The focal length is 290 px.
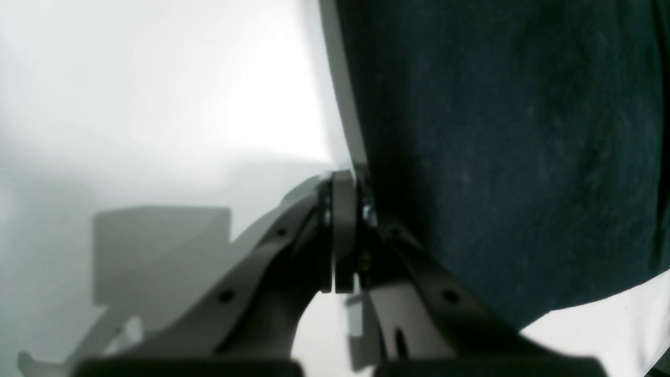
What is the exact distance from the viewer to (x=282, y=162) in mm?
117

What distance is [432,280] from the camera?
6.9 cm

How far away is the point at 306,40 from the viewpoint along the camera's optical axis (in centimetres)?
11.2

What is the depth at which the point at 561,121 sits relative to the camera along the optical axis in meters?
0.146

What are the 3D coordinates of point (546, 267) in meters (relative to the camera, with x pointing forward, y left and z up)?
(0.160, -0.117, -0.043)

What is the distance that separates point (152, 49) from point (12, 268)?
0.095m

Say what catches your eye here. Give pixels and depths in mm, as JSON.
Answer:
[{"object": "black cloth", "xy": [498, 157], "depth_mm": 136}]

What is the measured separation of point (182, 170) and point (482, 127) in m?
0.130

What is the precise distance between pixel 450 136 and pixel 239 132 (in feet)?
0.291

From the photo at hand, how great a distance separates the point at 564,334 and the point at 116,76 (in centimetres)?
28.1

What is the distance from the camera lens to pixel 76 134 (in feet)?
0.322

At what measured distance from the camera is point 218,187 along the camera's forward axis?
113 millimetres

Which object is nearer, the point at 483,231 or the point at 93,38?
the point at 93,38

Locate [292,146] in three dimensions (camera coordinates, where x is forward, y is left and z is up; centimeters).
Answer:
(11.7, 2.0, 1.9)

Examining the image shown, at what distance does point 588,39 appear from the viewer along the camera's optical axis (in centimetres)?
14.1

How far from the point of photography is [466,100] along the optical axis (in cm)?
12.6

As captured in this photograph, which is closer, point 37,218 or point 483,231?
point 37,218
